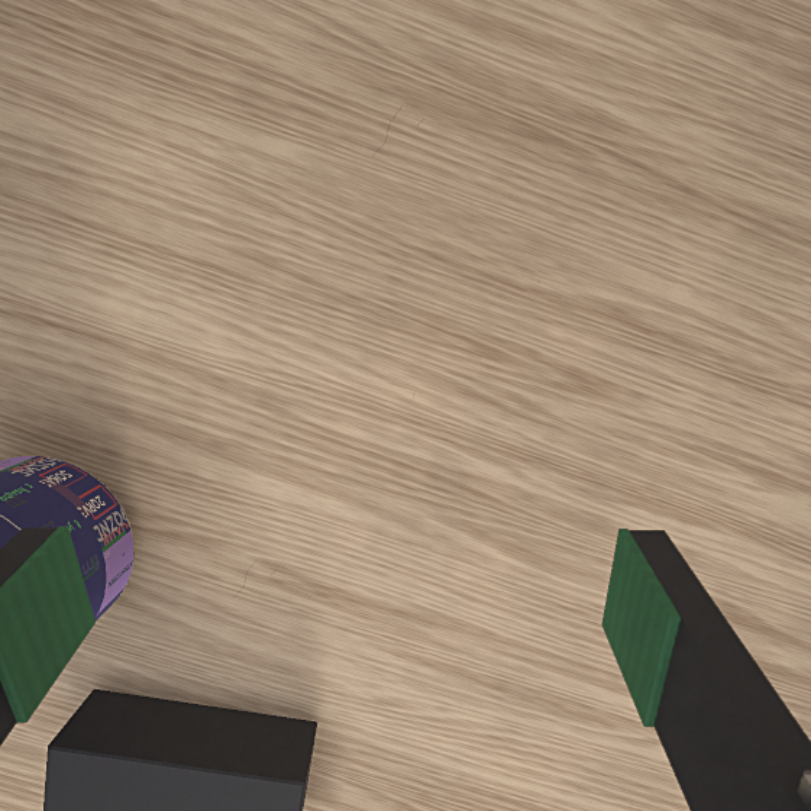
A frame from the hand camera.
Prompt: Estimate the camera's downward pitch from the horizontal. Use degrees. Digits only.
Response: 80

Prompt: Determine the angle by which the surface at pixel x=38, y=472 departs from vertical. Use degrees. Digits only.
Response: 0

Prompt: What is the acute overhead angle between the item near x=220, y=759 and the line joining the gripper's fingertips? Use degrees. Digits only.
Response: 10

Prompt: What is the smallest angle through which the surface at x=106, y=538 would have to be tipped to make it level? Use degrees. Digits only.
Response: 90

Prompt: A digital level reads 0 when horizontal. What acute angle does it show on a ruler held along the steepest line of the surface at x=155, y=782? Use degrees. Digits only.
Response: 0

